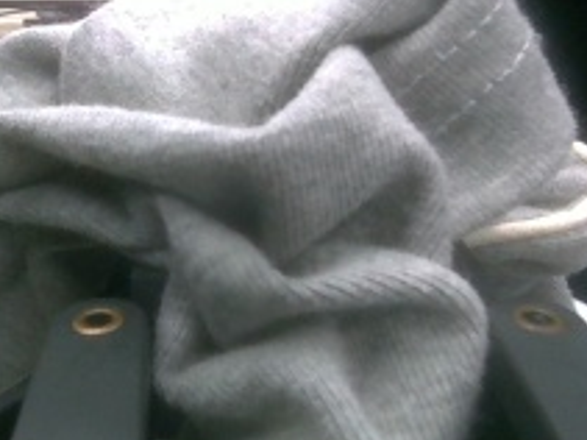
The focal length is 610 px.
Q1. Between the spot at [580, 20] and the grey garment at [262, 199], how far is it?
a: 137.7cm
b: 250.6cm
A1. a

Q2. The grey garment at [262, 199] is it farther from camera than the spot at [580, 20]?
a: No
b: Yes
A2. a

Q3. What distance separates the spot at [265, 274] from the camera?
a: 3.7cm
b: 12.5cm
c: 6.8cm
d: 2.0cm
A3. c

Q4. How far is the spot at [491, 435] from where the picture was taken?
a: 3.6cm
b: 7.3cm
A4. b

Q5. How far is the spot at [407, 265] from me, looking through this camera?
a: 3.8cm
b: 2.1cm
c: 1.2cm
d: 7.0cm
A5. d

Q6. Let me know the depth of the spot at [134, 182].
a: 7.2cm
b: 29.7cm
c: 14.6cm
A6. a

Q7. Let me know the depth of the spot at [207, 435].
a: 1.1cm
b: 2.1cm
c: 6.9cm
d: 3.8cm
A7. c

